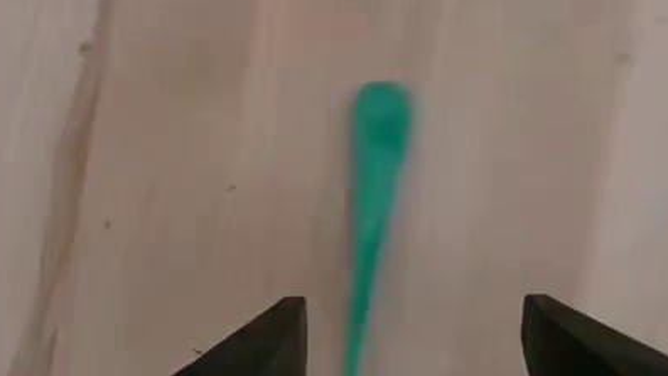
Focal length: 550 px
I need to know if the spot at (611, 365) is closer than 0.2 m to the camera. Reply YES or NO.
YES
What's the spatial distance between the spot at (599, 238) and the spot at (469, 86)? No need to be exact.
about 0.08 m
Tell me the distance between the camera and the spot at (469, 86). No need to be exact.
about 0.20 m
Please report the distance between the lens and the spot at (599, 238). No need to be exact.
about 0.20 m
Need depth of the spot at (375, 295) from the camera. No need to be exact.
about 0.19 m
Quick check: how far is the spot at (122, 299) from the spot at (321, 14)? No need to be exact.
about 0.12 m
